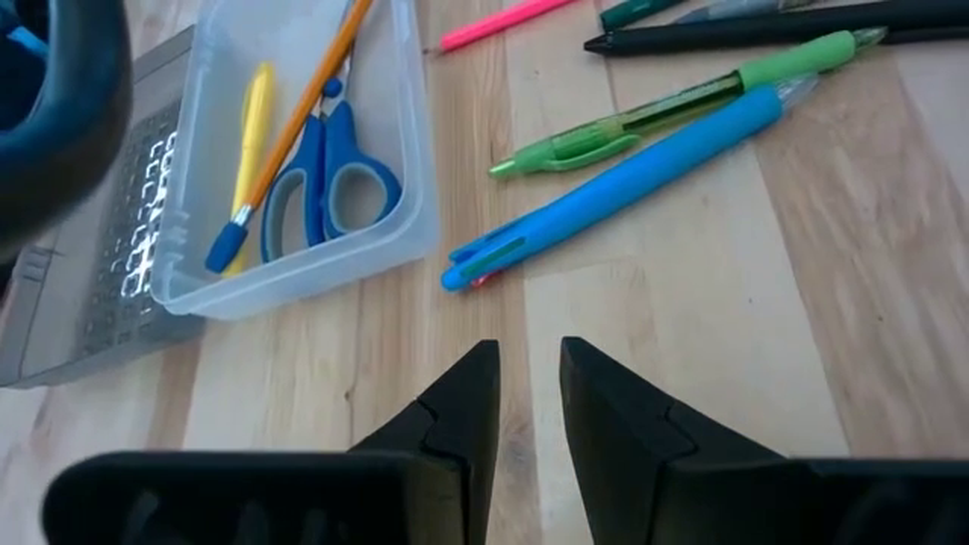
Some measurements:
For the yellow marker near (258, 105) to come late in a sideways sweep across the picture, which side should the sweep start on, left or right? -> right
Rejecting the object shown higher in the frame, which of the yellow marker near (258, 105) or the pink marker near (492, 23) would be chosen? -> the yellow marker
